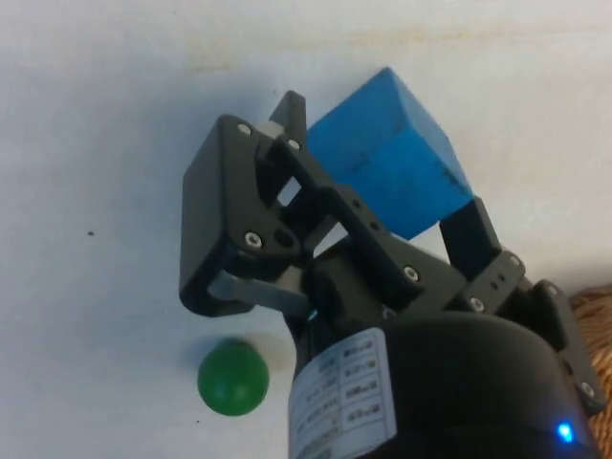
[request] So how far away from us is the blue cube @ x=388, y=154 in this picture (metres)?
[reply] Approximately 0.221 m.
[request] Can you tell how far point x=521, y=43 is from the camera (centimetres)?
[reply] Around 25.1 cm.
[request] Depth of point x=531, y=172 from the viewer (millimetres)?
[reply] Roughly 297 mm from the viewpoint.
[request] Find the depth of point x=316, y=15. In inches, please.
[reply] 9.3 in from the camera.
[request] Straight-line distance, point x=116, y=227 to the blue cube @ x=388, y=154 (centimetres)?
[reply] The distance is about 15.4 cm.
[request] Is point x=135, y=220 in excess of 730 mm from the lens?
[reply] No.
